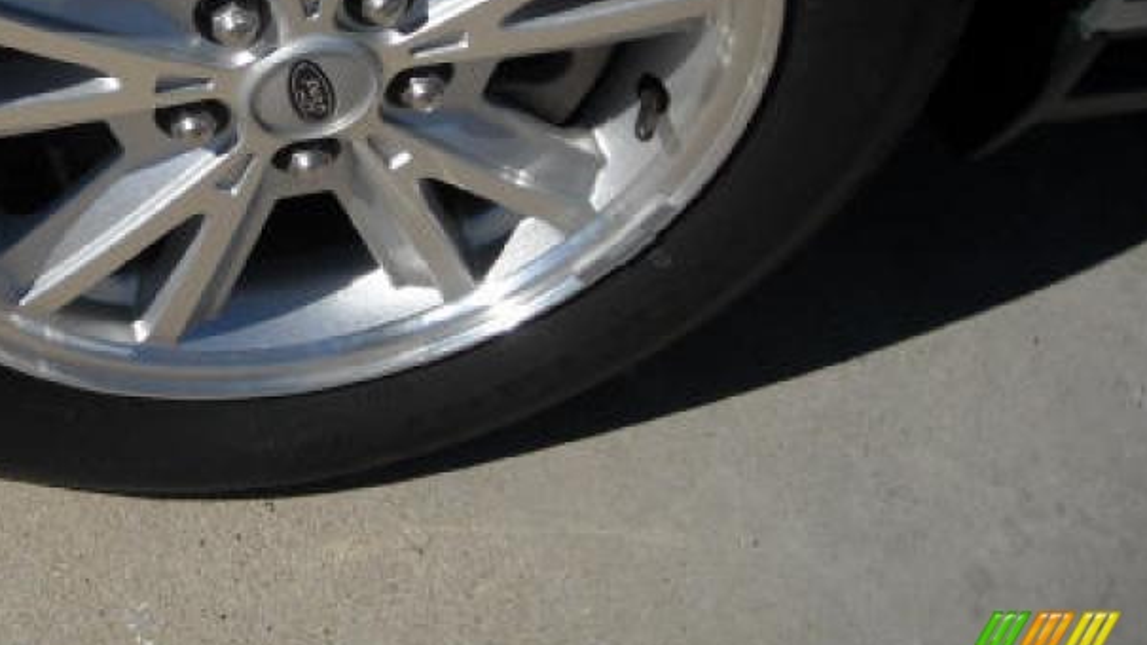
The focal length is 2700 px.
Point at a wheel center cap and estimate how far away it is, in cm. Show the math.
Location: (313, 86)
Opposite edges: (251, 107), (374, 69)
Size in pixels = √((374 − 251)² + (107 − 69)²) = 129 px
Actual size ≈ 6.1 cm
Distance from the camera = focal length × actual size / size in pixels = 2700 × 6.1 / 129 = 127.7 cm
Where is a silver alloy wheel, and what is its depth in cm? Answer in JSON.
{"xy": [317, 110], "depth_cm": 128.5}
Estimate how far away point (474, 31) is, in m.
1.267
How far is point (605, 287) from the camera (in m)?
1.373
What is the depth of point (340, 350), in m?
1.372
